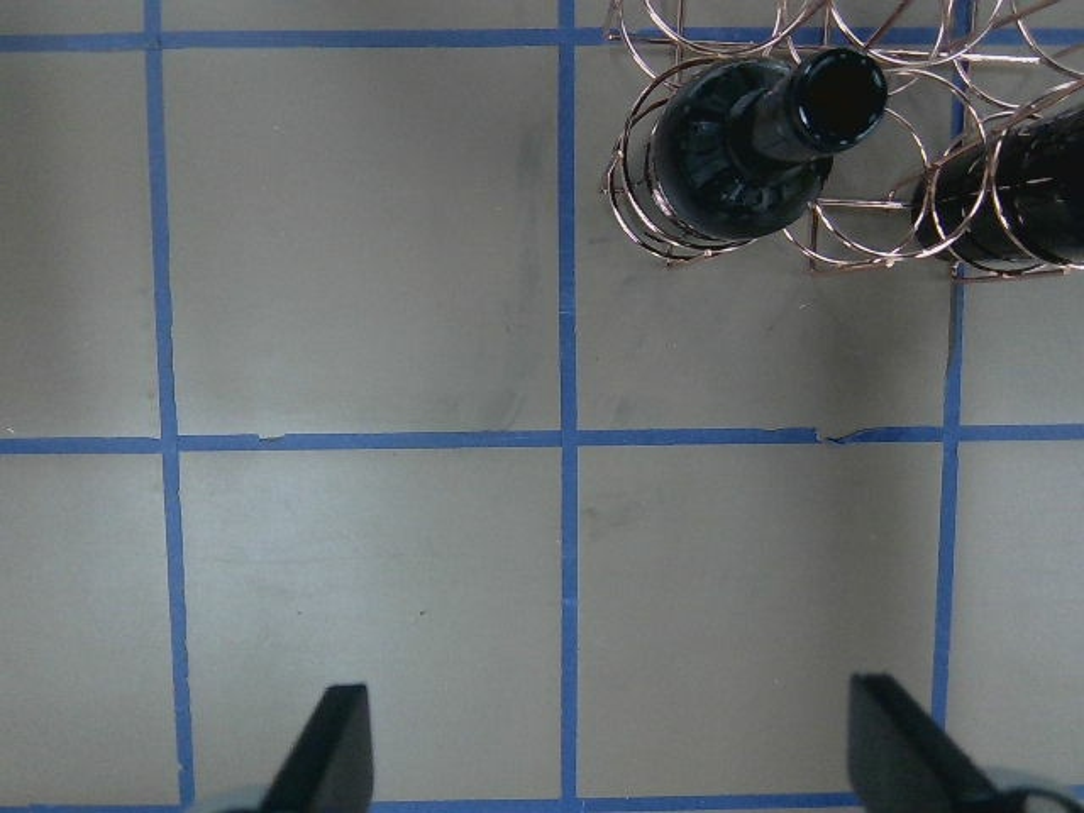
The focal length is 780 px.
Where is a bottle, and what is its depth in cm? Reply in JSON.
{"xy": [742, 143], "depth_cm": 27.6}
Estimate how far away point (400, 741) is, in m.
0.50
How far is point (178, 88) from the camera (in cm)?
45.8
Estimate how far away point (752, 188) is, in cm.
29.7
